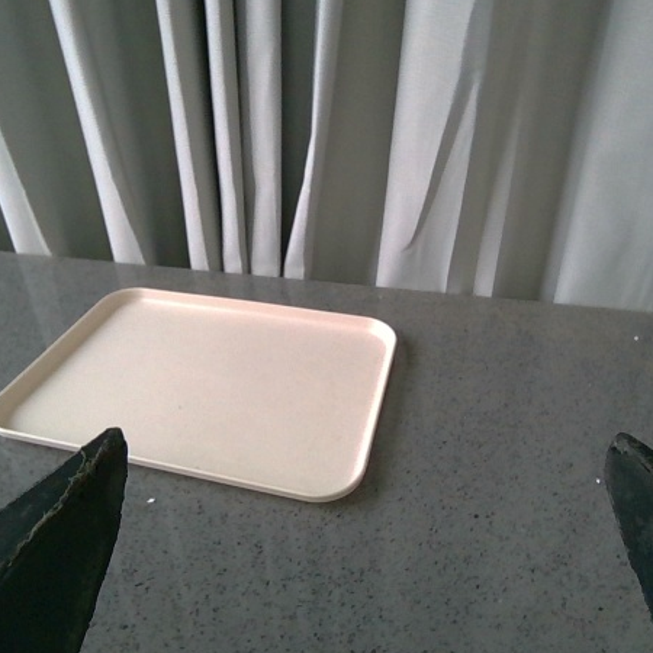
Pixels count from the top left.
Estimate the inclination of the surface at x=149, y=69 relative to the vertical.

1°.

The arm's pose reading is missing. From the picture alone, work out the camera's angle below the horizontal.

32°.

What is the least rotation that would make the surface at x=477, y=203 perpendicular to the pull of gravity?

82°.

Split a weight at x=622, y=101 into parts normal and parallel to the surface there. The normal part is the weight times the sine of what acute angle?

2°.

